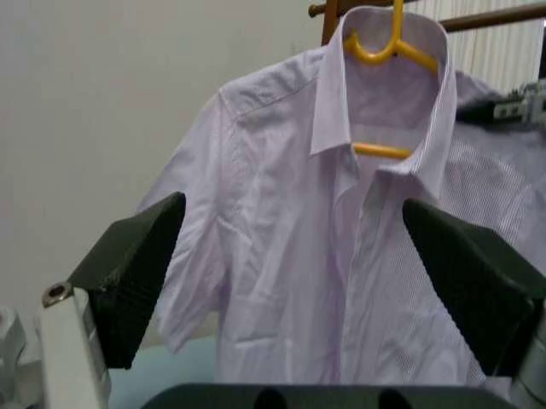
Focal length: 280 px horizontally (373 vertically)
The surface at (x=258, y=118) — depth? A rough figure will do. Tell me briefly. Close to 33 centimeters.
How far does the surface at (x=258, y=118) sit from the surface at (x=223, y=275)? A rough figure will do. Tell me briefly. Estimated: 15 centimeters.
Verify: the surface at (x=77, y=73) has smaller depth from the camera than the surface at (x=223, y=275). No.
